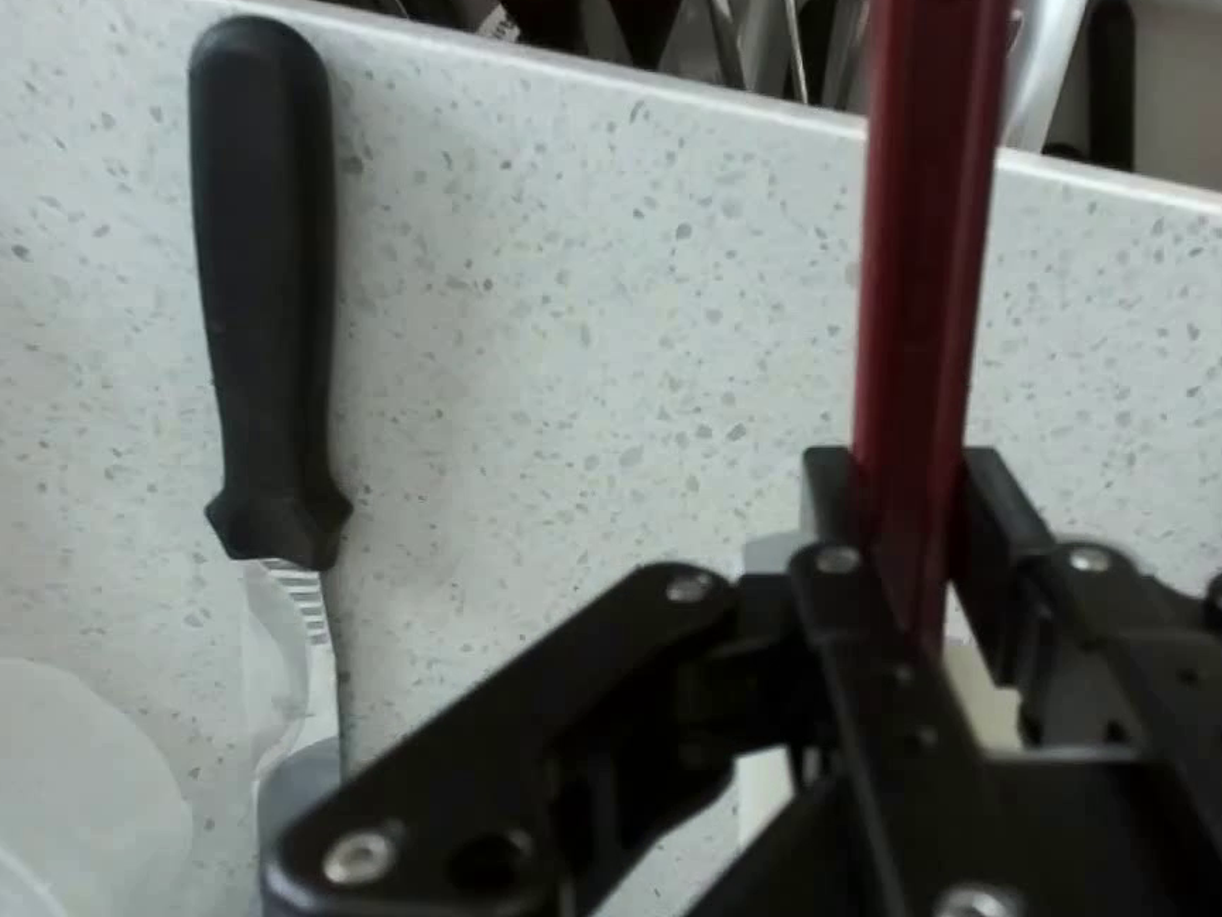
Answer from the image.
The black-handled blade located at x=264, y=151 has a depth from the camera of 9 in.
Measured end to end, the black-handled blade located at x=264, y=151 is approximately 5 in.
